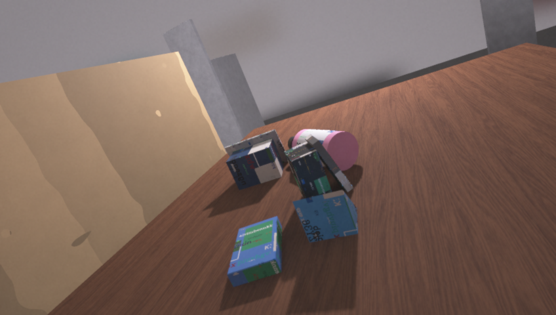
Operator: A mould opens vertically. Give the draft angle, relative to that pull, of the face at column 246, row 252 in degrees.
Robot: About 90°
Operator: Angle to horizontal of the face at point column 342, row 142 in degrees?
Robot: About 90°
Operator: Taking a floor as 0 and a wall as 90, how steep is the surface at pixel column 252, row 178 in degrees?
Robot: About 90°
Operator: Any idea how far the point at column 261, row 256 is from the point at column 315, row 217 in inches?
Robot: About 2.8 inches
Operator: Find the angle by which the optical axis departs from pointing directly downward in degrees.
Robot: About 73°
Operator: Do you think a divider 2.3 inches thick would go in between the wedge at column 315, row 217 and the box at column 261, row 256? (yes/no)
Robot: No
